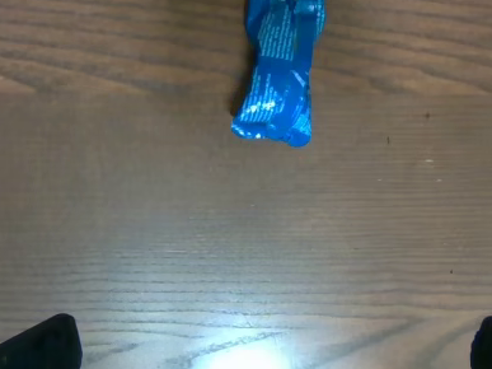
Moving straight along its axis, the tool tip reaches the level of the blue packet after 23.8 centimetres.
The sideways correction needed to align the end effector with the blue packet is 0.8 centimetres to the right.
In the camera picture, the vertical way to aim at the blue packet is up.
